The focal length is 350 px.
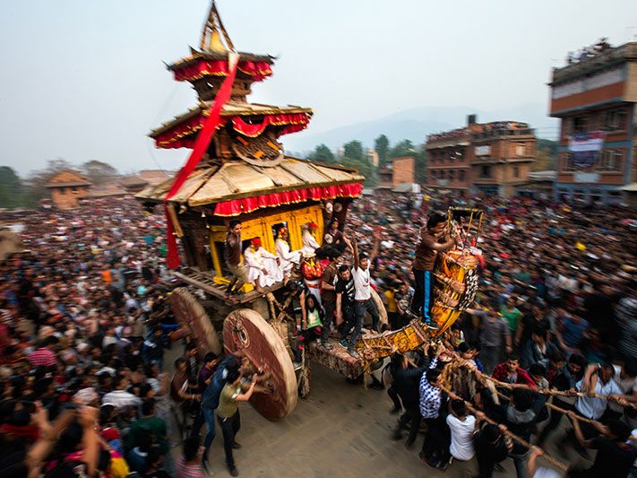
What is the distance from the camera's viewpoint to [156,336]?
7.34 metres

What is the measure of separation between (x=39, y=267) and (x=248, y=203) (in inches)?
574

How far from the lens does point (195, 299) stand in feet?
23.5

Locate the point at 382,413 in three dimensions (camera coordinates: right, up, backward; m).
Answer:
(1.14, -3.15, -6.27)

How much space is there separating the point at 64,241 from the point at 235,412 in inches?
899

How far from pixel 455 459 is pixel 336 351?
92.1 inches

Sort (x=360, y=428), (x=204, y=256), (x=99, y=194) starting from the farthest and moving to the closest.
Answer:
(x=99, y=194) → (x=204, y=256) → (x=360, y=428)

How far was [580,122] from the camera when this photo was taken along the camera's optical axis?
23049mm

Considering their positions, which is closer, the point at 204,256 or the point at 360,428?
the point at 360,428

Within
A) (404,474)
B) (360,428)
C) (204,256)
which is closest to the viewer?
(404,474)

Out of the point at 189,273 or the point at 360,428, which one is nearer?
the point at 360,428

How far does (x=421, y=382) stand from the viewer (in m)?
5.07

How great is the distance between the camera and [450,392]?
15.5ft

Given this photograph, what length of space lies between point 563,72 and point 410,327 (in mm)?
26087

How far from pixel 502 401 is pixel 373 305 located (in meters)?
2.63

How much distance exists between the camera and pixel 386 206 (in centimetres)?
3126

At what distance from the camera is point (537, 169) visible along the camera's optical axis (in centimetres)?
4494

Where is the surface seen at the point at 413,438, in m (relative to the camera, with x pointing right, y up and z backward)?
(1.46, -3.08, -5.40)

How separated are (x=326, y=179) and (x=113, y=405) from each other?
5008 millimetres

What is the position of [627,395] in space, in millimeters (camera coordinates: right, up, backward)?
(4148, -2095, -4775)

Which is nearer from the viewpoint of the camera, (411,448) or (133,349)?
(411,448)

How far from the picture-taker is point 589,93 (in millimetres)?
21484

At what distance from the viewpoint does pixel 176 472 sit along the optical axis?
429 cm
